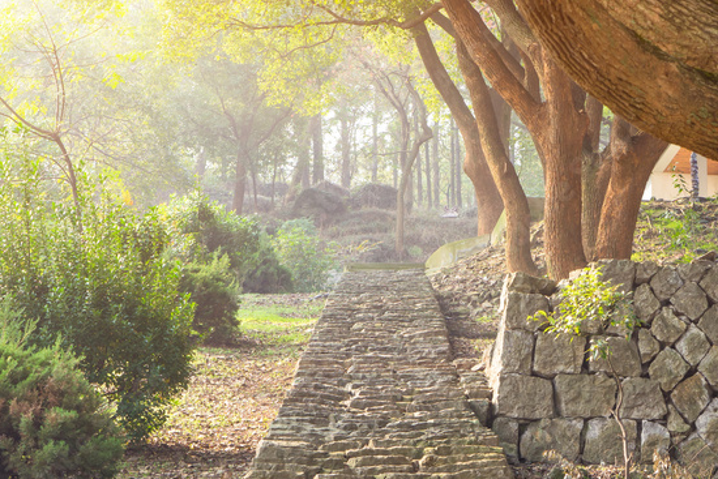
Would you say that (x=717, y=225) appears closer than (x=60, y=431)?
No

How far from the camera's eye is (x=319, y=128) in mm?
43359

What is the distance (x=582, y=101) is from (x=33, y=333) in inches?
222

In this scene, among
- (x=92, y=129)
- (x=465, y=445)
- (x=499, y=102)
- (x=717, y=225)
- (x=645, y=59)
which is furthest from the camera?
(x=92, y=129)

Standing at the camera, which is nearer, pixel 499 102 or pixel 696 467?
pixel 696 467

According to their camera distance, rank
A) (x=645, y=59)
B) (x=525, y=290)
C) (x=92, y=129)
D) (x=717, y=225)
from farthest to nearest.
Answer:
(x=92, y=129)
(x=717, y=225)
(x=525, y=290)
(x=645, y=59)

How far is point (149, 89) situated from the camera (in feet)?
97.5

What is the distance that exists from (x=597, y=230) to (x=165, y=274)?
416cm

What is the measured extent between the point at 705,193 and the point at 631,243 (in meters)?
14.9

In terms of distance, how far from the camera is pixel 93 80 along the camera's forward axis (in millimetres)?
29520

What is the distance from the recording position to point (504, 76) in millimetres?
8365

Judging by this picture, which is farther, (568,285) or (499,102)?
(499,102)

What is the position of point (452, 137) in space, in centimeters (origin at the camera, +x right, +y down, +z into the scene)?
(459, -499, 4208)

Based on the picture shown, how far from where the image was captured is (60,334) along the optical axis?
6354 millimetres

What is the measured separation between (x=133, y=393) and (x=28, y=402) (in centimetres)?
142

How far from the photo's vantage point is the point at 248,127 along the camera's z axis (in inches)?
1316

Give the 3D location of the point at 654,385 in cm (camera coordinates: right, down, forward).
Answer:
(215, 106, 616)

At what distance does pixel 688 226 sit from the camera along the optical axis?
1041 centimetres

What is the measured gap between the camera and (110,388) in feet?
25.3

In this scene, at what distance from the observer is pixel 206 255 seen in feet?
51.8

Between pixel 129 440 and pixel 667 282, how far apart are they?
424 centimetres

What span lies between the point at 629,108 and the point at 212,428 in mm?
5299

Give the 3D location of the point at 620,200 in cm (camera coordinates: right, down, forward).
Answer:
(241, -36, 781)
